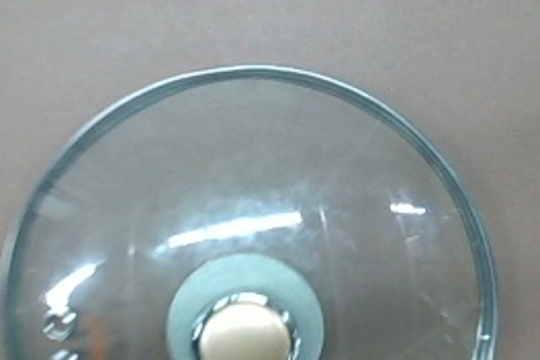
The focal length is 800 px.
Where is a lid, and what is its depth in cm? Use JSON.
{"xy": [248, 305], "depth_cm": 36.1}
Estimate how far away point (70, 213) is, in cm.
38.6
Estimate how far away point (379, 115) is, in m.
0.38
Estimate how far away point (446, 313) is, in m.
0.39
